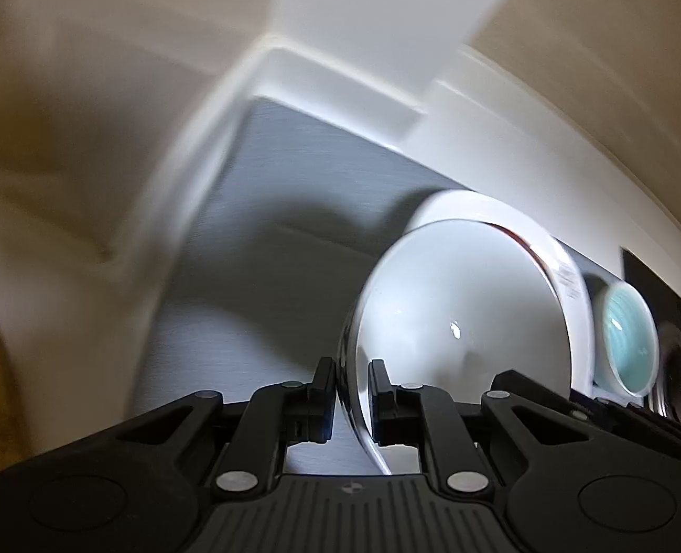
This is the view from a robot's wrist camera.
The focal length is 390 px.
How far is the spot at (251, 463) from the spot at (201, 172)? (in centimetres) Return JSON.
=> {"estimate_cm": 22.3}
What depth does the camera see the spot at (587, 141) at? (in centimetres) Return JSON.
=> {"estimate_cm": 41.8}
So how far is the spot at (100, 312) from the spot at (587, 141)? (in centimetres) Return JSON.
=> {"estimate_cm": 54.7}
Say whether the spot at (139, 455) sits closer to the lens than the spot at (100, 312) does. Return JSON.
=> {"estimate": true}
